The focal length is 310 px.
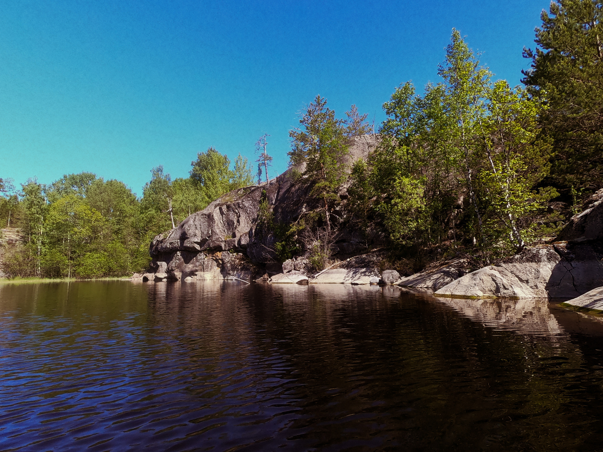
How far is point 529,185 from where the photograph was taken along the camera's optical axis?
21980 millimetres

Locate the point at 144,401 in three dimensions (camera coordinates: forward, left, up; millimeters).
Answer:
(6730, 3373, -3766)

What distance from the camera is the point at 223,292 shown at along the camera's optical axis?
111 feet

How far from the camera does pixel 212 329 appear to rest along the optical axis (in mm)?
14197

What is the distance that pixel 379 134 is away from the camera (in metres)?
43.3

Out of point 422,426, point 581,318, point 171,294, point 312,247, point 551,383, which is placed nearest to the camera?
point 422,426

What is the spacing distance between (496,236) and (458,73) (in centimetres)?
1421

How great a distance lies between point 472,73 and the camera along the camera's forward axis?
2588 cm

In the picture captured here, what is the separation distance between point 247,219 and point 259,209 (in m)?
3.86

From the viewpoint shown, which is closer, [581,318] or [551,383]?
[551,383]

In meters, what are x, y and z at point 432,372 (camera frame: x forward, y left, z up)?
(7.75, -3.27, -3.64)

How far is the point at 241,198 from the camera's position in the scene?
6687 cm

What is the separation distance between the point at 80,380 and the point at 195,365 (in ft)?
9.26

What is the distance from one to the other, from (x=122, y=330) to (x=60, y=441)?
10.3m

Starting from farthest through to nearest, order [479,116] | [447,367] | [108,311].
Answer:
[479,116] → [108,311] → [447,367]

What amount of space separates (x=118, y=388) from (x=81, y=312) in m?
15.9

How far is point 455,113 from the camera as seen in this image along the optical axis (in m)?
27.1

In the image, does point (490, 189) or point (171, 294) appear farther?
point (171, 294)

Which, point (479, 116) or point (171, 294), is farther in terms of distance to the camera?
point (171, 294)

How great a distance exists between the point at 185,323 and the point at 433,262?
26.6 meters

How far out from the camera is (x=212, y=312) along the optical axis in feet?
62.7

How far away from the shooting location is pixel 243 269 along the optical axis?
201 ft

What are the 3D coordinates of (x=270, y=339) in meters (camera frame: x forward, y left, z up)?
(12.00, 1.20, -4.38)
